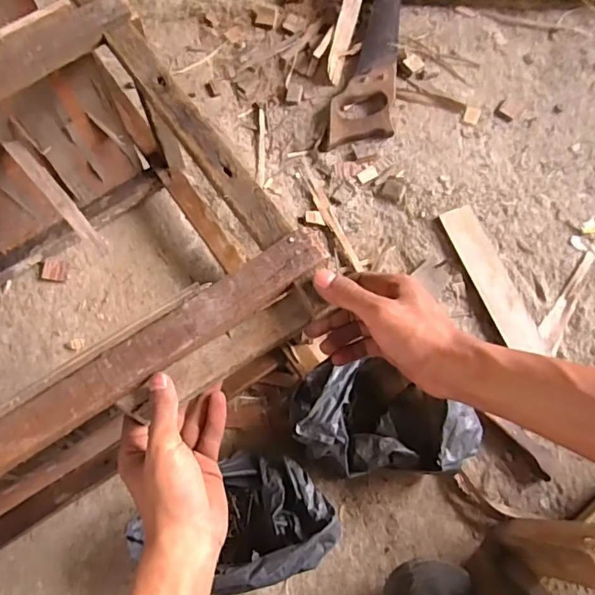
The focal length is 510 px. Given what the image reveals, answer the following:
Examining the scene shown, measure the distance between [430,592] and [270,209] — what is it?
1.345 feet

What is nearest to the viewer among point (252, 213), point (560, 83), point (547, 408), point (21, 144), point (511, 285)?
point (547, 408)

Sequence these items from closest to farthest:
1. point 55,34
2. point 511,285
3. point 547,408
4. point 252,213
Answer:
point 547,408 → point 252,213 → point 55,34 → point 511,285

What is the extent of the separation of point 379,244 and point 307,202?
4.67 inches

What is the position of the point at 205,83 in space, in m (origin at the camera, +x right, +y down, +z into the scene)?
(-0.143, -0.319, 0.810)

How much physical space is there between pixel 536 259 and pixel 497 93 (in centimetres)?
26.6

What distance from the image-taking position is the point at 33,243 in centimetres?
66.8

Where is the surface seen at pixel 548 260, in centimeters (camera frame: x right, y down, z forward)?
(35.0, -4.6, 74.5)

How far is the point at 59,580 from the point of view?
55.1 centimetres

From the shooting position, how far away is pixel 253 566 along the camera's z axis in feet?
1.578

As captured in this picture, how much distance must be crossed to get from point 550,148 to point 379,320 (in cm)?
57.9

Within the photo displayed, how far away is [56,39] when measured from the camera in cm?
48.1

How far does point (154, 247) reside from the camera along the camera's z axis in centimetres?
71.4

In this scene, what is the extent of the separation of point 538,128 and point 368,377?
0.479 m

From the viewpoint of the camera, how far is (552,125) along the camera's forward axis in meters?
0.812

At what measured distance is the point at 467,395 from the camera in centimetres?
36.1

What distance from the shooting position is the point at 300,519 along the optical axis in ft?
1.724

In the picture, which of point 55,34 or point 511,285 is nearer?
point 55,34

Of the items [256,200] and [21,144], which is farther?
[21,144]

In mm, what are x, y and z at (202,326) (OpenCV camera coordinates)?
(-74, 25, 387)

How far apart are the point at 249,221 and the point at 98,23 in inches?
9.44

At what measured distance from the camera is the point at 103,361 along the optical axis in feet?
1.235
